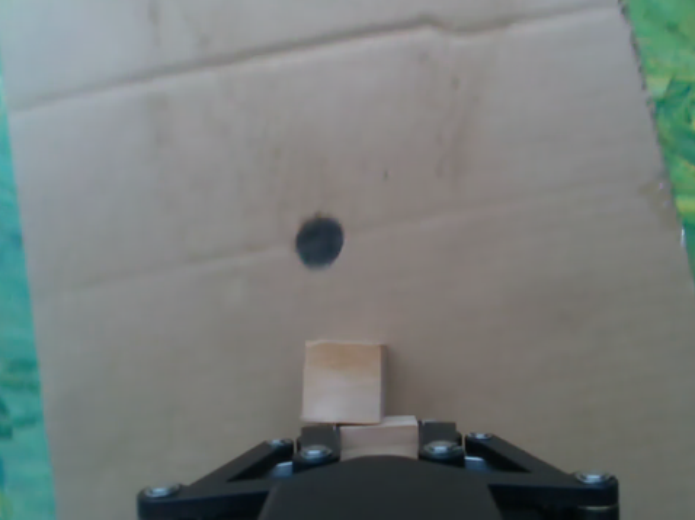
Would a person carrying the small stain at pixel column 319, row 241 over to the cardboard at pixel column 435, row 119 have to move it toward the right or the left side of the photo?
right
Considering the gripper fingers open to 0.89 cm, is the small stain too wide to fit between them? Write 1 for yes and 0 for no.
1
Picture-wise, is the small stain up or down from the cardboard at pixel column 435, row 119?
down
